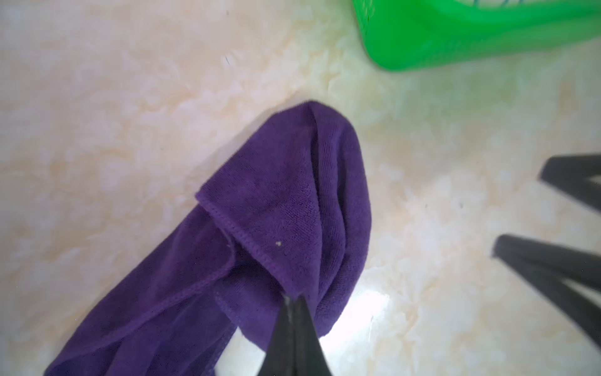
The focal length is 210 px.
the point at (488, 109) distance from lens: 235 millimeters
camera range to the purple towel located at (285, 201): 144 millimeters
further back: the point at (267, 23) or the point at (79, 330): the point at (267, 23)
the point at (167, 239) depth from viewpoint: 171 millimeters
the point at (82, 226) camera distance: 171 millimeters
